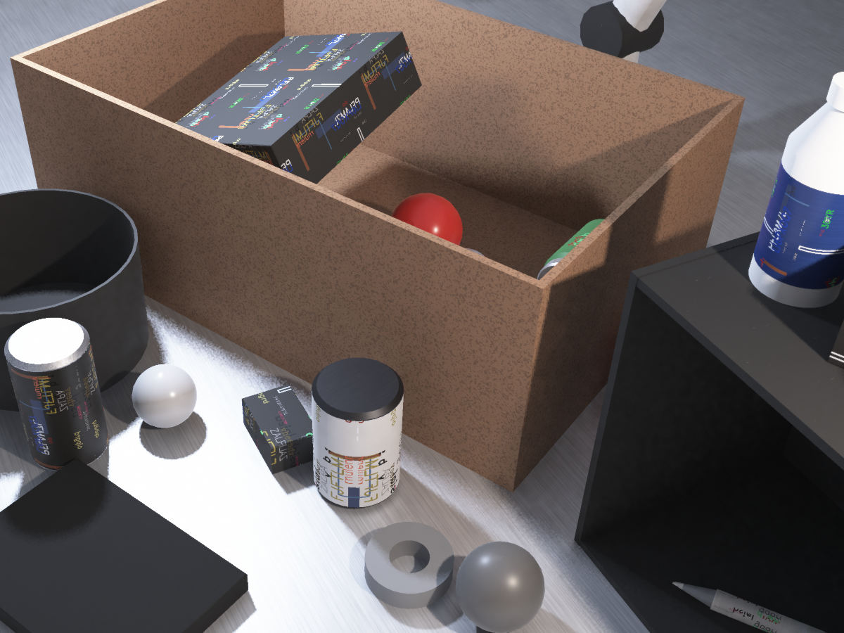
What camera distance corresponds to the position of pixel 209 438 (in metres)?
0.935

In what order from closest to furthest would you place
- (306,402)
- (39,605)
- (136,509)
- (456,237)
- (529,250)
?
(39,605) < (136,509) < (306,402) < (456,237) < (529,250)

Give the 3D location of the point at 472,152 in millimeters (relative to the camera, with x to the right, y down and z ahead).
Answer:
(60, -197, 1255)

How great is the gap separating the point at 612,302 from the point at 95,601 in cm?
49.2

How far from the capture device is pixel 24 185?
1248 millimetres

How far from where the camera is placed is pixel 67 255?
1.077m

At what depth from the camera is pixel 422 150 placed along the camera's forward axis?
1.300 m

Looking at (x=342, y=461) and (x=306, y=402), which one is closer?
(x=342, y=461)

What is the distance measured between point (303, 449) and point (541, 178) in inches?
18.87

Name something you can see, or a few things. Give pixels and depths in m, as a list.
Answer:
- box [279, 427]: 0.904 m

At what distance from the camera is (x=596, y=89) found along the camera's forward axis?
111.2 cm

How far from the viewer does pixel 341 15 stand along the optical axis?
4.159 ft

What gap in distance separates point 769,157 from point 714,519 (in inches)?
26.33

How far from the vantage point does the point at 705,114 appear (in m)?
1.054

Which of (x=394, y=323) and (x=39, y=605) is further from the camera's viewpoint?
(x=394, y=323)

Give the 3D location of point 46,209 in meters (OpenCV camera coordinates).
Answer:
(-0.375, -0.106, 1.043)

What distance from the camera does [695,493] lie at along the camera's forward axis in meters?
0.902

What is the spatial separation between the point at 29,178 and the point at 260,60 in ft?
1.158
